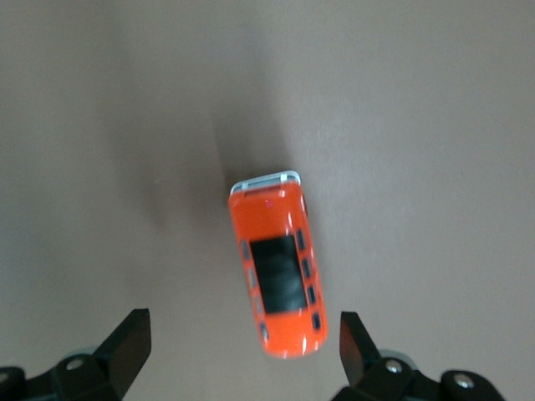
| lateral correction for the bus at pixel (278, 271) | right |
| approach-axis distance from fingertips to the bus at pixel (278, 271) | 1.1 in |
